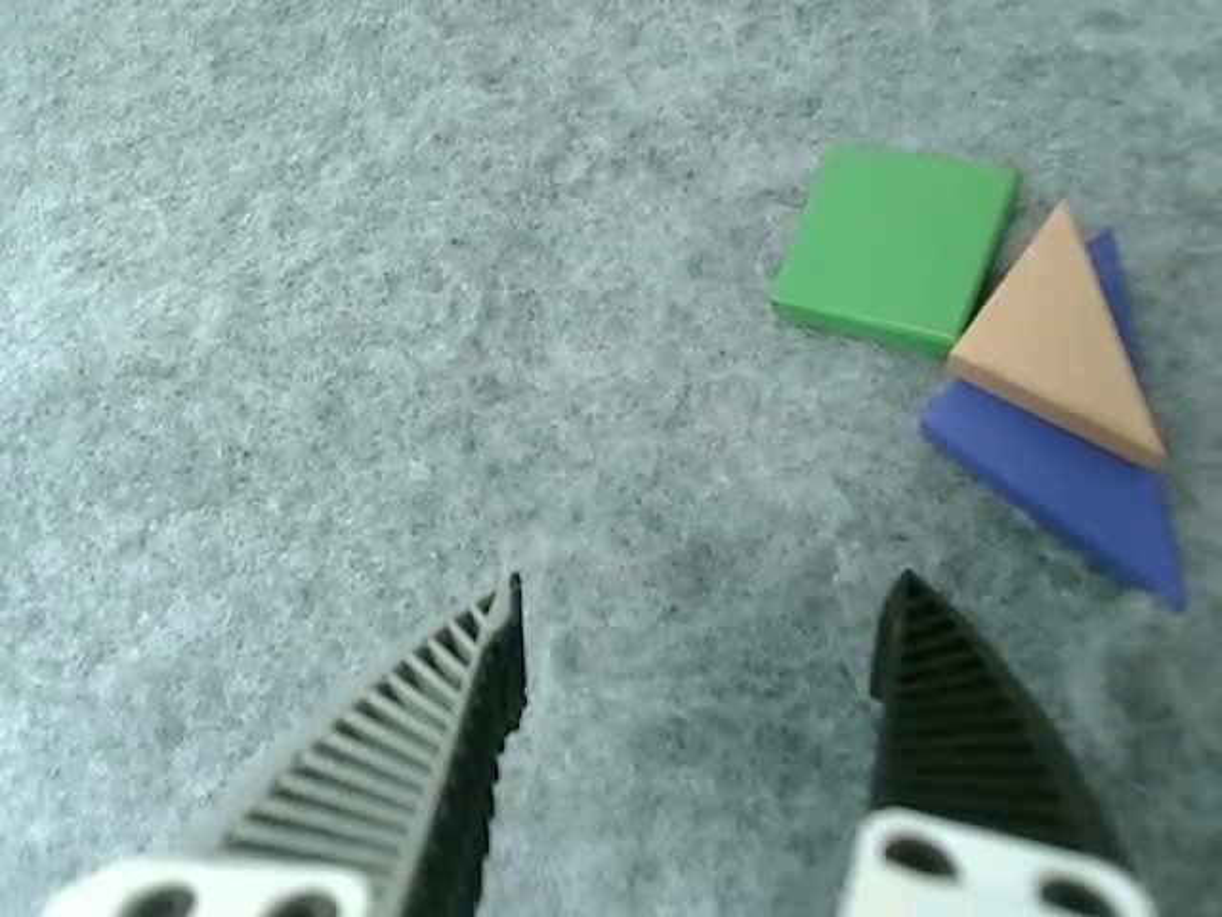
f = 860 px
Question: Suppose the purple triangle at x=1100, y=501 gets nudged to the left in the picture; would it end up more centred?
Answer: yes

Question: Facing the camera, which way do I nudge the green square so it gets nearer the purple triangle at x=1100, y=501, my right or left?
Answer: left

